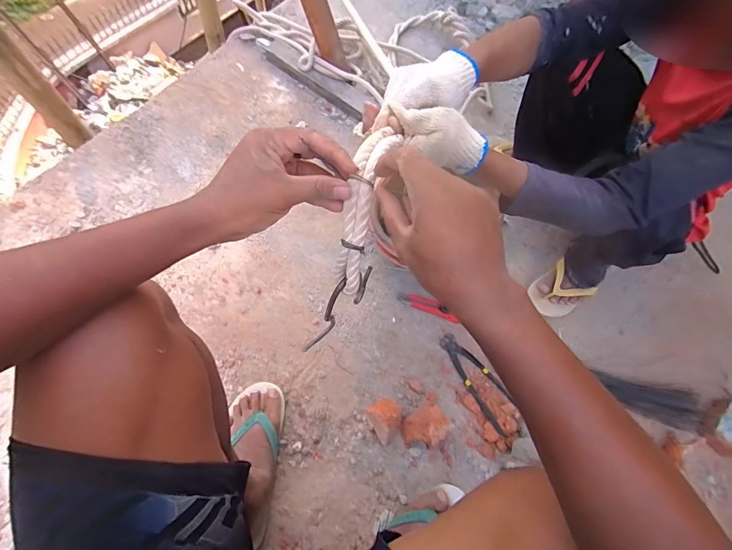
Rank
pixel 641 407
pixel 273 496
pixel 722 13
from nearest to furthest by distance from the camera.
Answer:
1. pixel 722 13
2. pixel 273 496
3. pixel 641 407

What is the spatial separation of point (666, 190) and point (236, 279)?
76.4 cm

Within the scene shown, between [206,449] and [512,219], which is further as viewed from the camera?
[512,219]

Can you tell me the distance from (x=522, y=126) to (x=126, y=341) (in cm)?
78.1

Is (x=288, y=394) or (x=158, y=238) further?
(x=288, y=394)

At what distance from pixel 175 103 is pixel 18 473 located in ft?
3.099

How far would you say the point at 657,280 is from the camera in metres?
0.820

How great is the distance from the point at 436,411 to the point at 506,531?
384 millimetres

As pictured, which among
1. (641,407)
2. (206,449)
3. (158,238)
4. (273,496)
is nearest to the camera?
(158,238)

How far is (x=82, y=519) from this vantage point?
31.9 cm

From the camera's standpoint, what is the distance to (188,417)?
37.4cm

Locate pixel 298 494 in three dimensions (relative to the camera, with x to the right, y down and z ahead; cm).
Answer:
(-12.4, 40.2, 69.3)

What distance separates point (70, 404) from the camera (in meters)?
0.308

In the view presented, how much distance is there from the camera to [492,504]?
36.1cm

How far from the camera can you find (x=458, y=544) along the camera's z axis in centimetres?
36.2

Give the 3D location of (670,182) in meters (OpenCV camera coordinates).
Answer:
(0.362, -0.110, 0.449)

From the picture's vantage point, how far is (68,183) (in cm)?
91.2

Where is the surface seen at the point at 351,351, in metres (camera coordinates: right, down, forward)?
(-0.030, 0.158, 0.784)

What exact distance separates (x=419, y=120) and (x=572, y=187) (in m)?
0.217

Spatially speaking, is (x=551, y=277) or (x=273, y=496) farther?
(x=551, y=277)

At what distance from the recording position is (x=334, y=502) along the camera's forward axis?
2.269ft

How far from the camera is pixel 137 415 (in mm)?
329

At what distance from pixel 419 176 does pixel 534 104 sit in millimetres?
574
